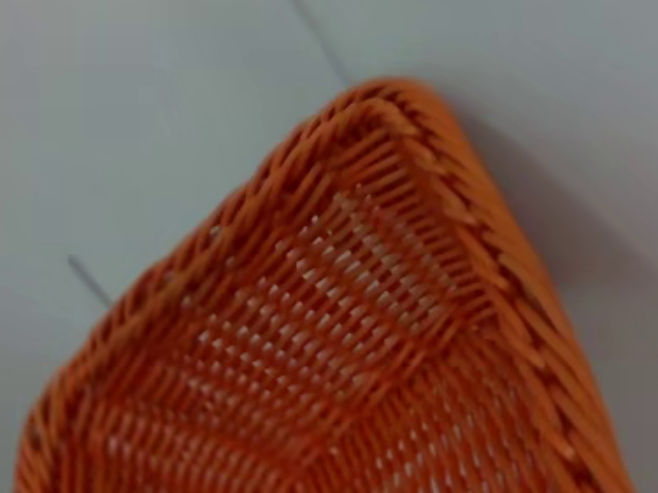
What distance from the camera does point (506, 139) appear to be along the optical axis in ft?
1.033

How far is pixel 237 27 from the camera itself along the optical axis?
1.219 ft

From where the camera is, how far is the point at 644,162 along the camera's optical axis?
28.0cm

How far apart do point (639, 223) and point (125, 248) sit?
14.21 inches

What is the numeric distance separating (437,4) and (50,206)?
383mm

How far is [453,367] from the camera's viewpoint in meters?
0.427

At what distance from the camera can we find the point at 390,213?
386 millimetres

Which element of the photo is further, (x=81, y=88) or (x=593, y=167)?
(x=81, y=88)

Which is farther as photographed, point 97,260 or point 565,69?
point 97,260

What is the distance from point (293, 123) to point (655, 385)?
0.514 ft

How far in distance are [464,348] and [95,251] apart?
289mm

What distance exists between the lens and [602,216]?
0.307 meters

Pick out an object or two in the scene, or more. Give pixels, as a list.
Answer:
- basket (341, 455)

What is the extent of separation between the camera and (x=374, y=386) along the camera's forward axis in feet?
1.489

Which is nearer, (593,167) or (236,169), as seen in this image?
(593,167)

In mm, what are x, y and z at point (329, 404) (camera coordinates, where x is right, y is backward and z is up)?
(0, -463, -69)

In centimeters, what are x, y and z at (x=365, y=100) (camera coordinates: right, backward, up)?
(1.2, -33.4, 4.6)

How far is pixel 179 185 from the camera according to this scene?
1.619 feet
